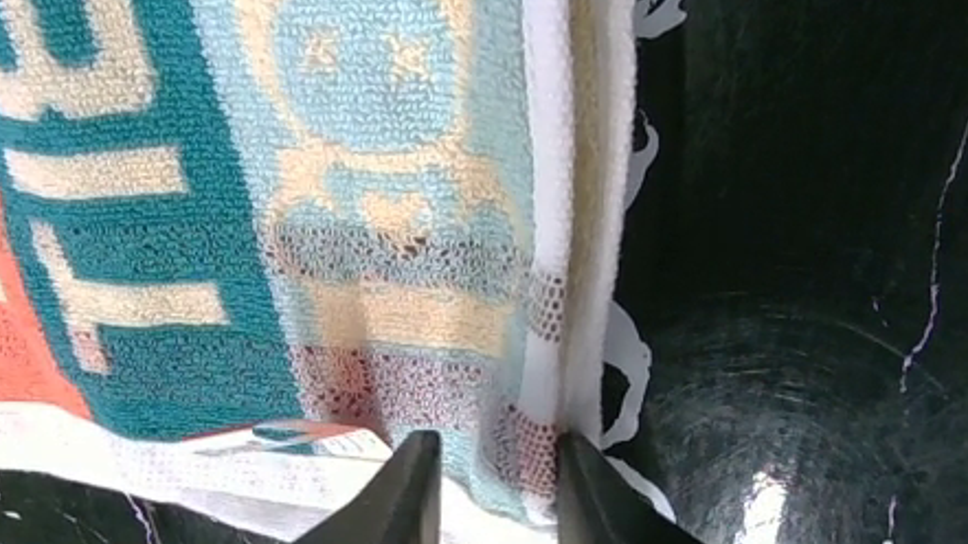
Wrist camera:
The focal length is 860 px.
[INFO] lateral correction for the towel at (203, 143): left
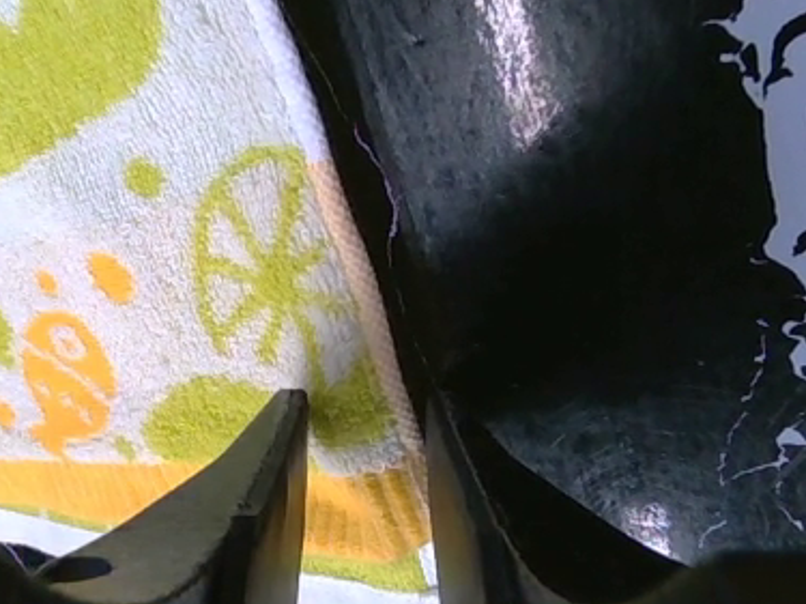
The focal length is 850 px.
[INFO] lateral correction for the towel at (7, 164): left
